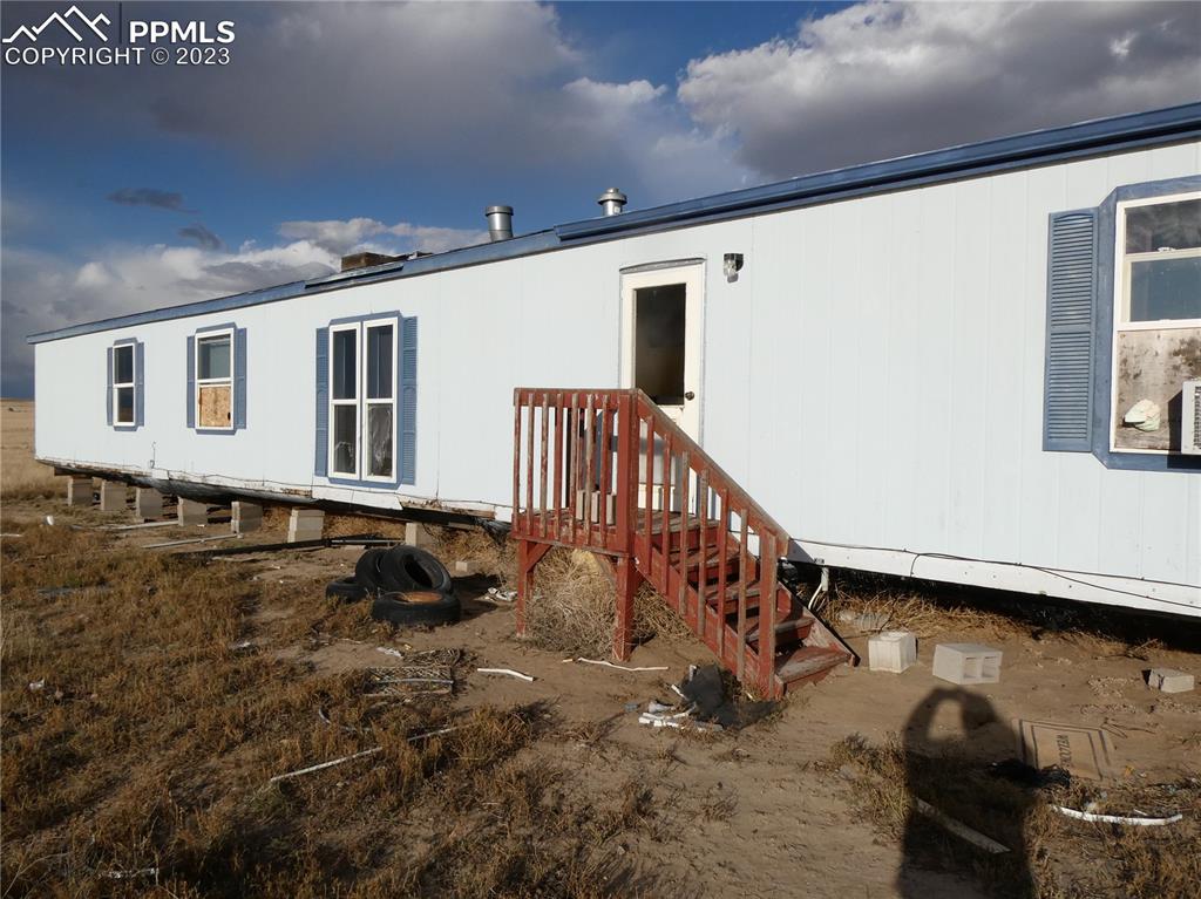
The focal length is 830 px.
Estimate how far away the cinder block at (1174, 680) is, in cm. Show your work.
Edges: (1147, 677), (1195, 686)
True span ≈ 30.2 cm
Apparent span = √((1195 − 1147)² + (686 − 677)²) = 49 px
Distance from the camera = focal length × true span ÷ apparent span = 830 × 30.2 ÷ 49 = 511.6 cm
